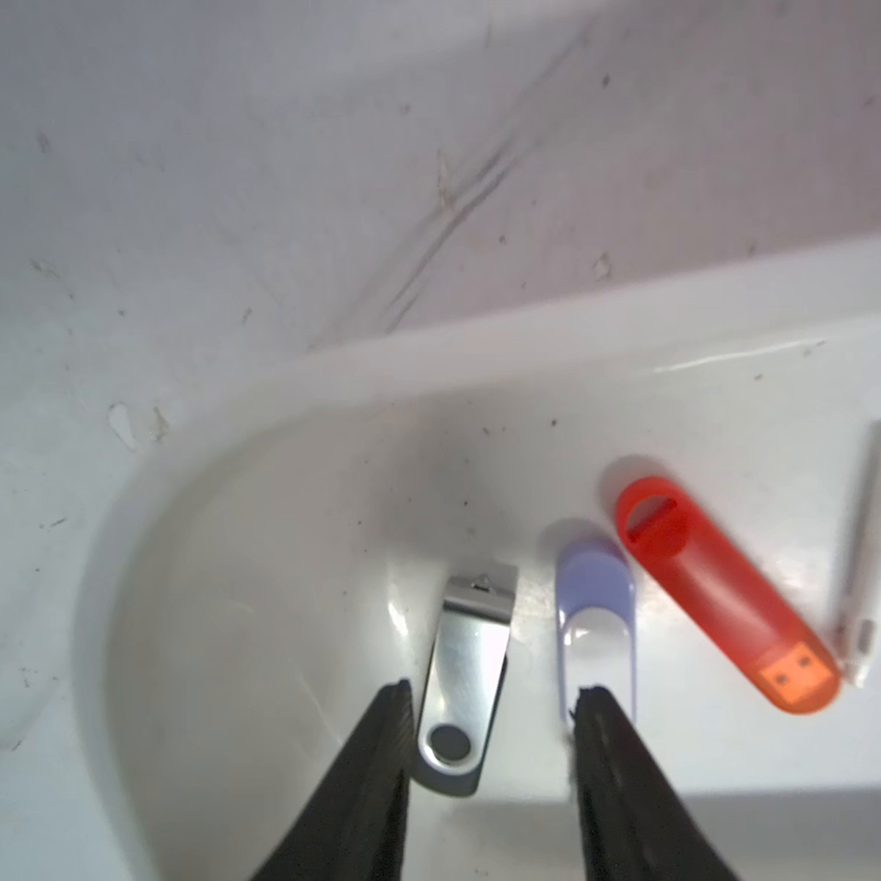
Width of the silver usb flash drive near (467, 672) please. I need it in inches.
approximately 0.8 in
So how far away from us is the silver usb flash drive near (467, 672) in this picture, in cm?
approximately 12.4 cm
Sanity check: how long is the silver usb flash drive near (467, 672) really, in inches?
approximately 2.2 in
